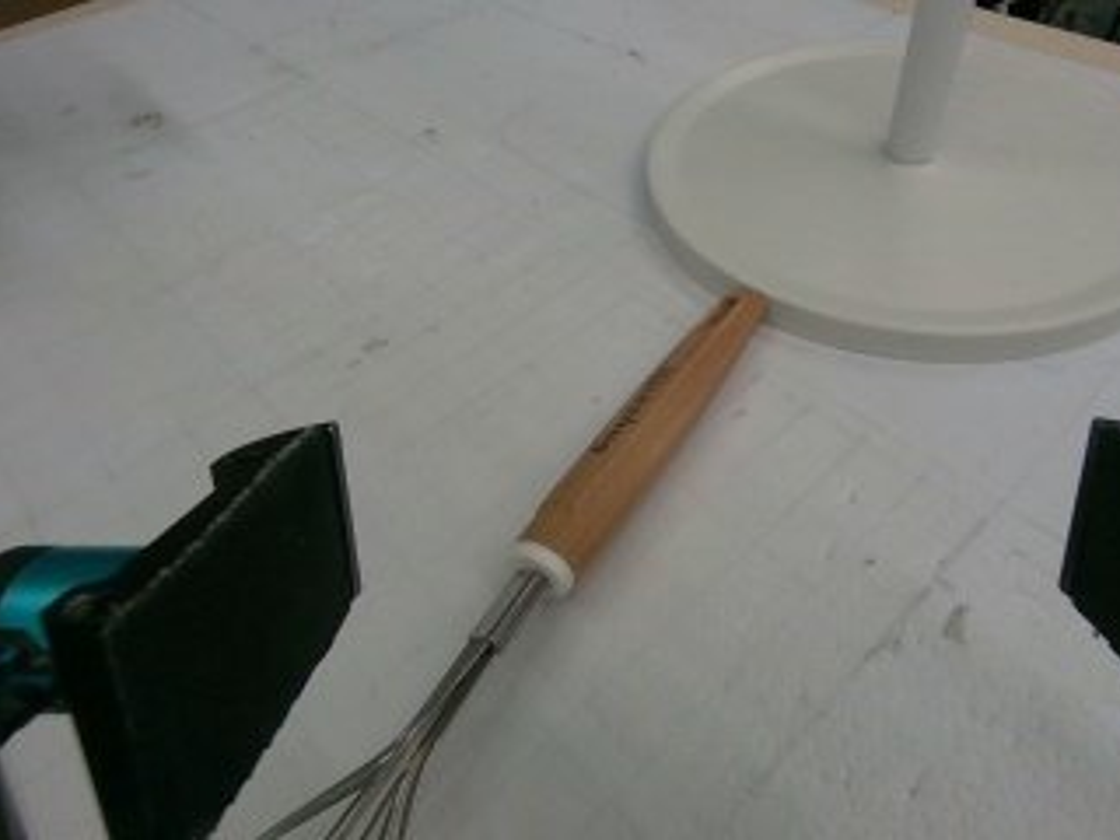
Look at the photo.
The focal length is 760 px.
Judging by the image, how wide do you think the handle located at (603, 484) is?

about 0.018 m

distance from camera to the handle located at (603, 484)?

about 0.195 m

